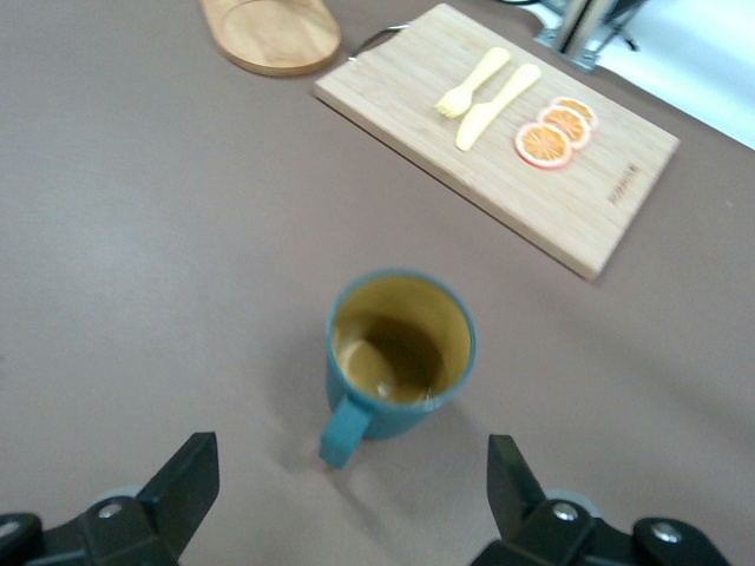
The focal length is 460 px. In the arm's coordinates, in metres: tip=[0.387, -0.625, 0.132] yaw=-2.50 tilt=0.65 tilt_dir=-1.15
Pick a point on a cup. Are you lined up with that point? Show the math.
Cup: pixel (401, 342)
Spot straight below the gripper: (330, 504)
Error right in the picture ≈ 0.048 m
Error up in the picture ≈ 0.110 m
Picture right, in the arm's axes = (cos(yaw), sin(yaw)) = (cos(-2.50), sin(-2.50)) = (-0.801, -0.598)
Picture up, in the arm's axes = (-sin(yaw), cos(yaw)) = (0.598, -0.801)
Move = error right × picture right + error up × picture up = 0.048 × (-0.801, -0.598) + 0.110 × (0.598, -0.801) = (0.027, -0.117) m
Target = tip + move = (0.387, -0.625) + (0.027, -0.117) = (0.414, -0.742) m
Distance to move = √(0.027² + (-0.117)²) = 0.120 m
Lined up (within 0.02 m)? 0.120 ≥ 0.02, so no
